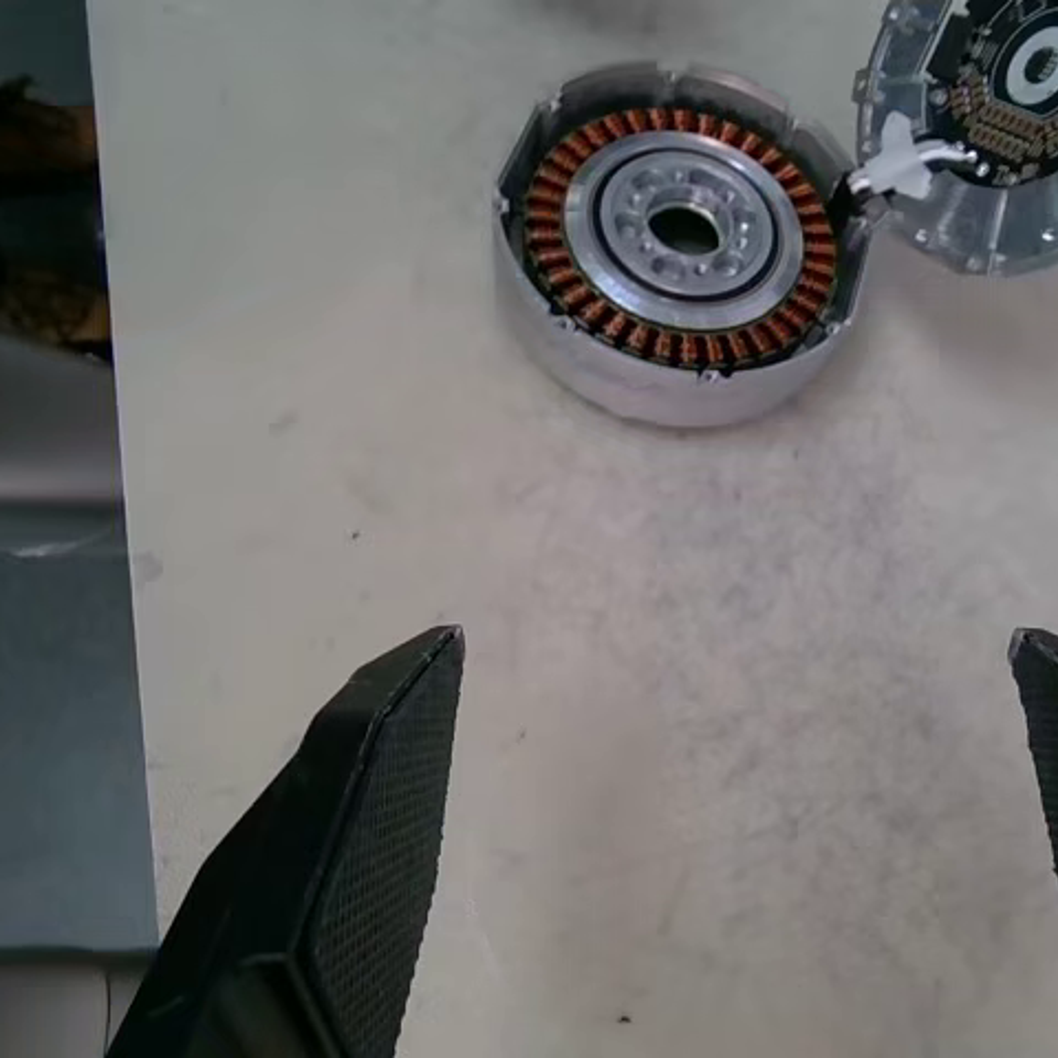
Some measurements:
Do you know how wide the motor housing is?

87 millimetres

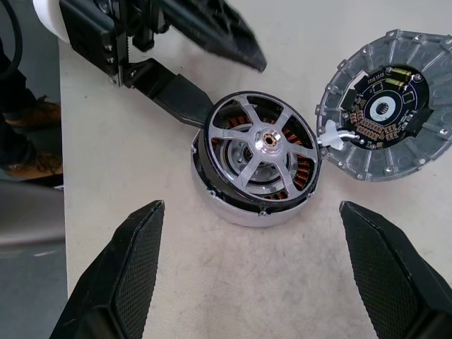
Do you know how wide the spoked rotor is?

83 millimetres

